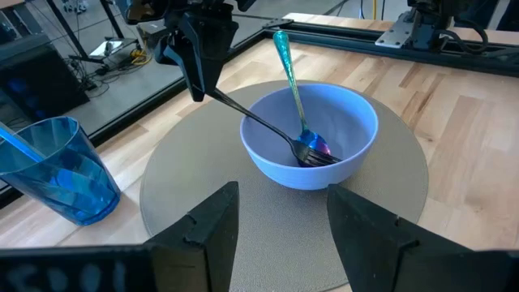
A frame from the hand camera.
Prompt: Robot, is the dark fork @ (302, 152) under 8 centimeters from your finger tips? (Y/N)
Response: N

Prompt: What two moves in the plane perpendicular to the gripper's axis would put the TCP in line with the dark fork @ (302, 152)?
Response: right by 3.6 centimeters; down by 5.5 centimeters

